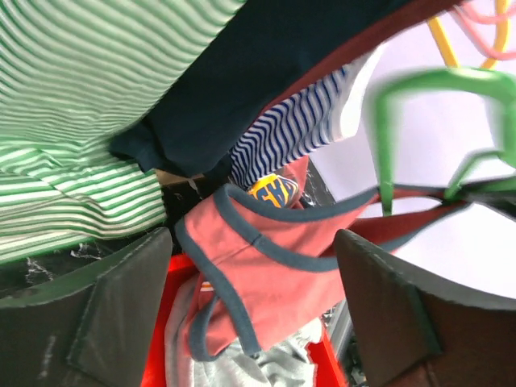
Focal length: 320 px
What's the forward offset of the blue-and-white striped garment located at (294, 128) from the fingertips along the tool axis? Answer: Something like 14.7 cm.
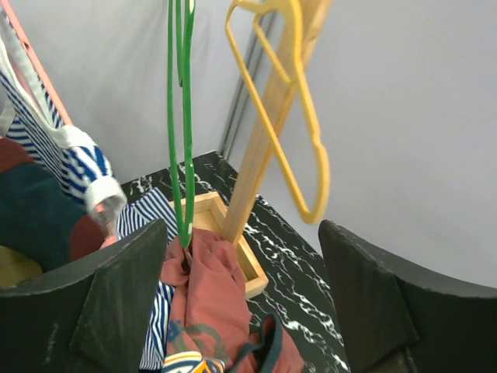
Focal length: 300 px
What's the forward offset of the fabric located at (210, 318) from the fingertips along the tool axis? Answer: Something like 5.4 cm.
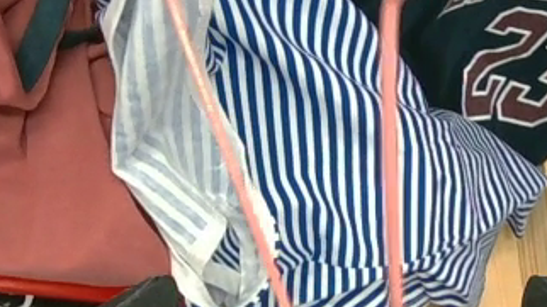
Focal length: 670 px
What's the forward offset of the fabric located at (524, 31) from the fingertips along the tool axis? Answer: Something like 35.8 cm.
